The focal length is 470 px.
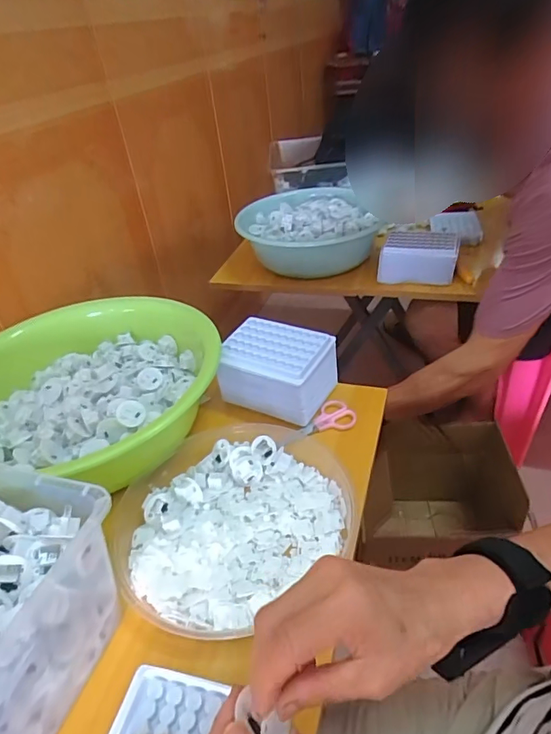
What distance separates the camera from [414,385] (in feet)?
2.504

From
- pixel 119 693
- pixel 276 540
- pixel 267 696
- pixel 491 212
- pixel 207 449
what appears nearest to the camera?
pixel 267 696

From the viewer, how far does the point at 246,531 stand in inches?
18.22

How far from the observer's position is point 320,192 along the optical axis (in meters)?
1.014

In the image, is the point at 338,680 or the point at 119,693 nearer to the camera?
the point at 338,680

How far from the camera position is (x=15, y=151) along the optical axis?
65.1 cm

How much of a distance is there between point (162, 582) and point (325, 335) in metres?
0.328

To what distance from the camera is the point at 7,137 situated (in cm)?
63.1

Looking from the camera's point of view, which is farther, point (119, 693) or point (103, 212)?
point (103, 212)

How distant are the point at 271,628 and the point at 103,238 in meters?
0.996

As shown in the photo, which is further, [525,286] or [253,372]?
[525,286]

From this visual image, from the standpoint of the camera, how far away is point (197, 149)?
3.545 ft

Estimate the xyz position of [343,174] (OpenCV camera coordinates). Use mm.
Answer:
(153, -433, 1062)

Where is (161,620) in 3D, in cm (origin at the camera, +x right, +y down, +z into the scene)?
(-9.3, 20.7, 38.5)

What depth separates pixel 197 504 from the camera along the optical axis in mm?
489

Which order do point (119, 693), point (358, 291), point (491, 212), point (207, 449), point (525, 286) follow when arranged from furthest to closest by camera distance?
point (491, 212) → point (358, 291) → point (525, 286) → point (207, 449) → point (119, 693)

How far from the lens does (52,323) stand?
65.0 cm

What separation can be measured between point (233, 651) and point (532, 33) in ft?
3.850

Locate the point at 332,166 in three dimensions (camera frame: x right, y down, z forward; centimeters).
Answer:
(12.1, -42.7, 100.7)

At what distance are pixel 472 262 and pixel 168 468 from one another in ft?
2.411

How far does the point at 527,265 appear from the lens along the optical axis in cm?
67.6

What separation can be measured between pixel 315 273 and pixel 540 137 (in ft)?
2.410

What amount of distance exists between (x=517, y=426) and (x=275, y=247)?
0.676 meters
